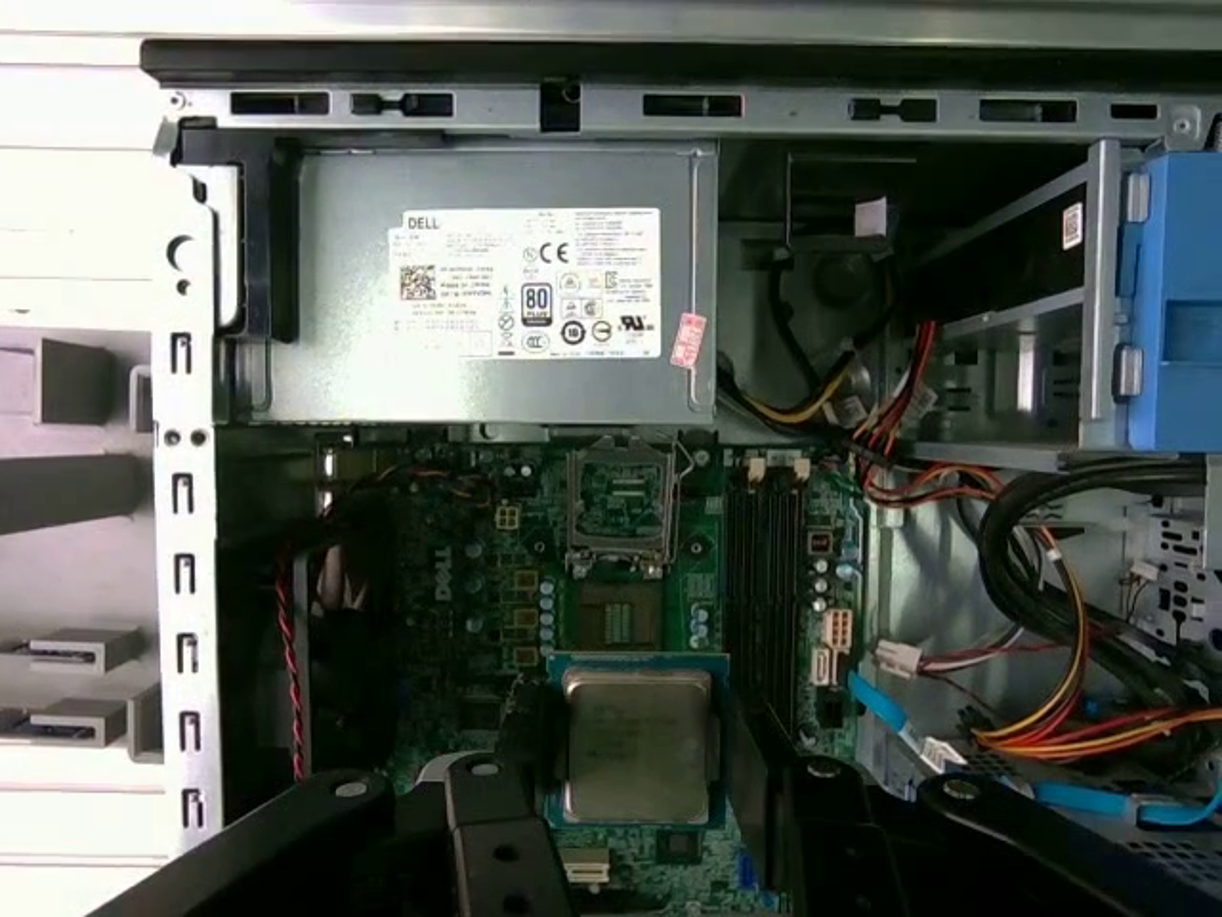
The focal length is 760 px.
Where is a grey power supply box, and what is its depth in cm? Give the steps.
Pixel: (506, 281)
Endpoints: (300, 280), (714, 284)
Apparent size = √((714 - 300)² + (284 - 280)²) = 414 px
Physical size ≈ 11.9 cm
Distance = focal length · physical size / apparent size = 760 · 11.9 / 414 = 21.8 cm
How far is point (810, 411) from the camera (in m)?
0.313
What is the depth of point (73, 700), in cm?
37.2
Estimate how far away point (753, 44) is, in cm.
20.0
